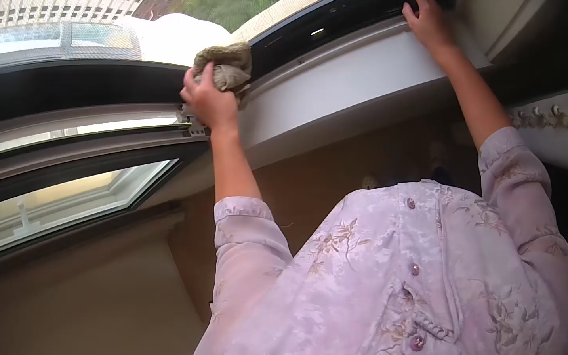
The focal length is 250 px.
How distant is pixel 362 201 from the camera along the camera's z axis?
271 mm

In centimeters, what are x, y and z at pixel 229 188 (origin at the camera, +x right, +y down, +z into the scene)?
(-9.0, 1.7, 39.6)

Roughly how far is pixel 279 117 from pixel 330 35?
0.20 meters

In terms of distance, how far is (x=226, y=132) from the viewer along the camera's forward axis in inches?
15.33

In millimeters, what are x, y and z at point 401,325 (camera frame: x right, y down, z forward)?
(92, 105, 143)

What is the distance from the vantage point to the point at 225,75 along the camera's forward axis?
405 mm

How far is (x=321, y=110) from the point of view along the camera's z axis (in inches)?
18.28

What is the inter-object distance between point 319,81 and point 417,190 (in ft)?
0.97

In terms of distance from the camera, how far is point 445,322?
5.06 inches

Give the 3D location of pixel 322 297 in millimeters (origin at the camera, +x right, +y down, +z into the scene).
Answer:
(37, 104, 196)

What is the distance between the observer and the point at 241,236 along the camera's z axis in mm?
360

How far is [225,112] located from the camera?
38.8 centimetres

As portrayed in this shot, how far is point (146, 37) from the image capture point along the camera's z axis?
1.47 metres

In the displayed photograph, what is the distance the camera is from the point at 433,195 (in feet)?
0.79

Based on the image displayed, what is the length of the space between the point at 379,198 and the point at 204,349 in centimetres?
24.2
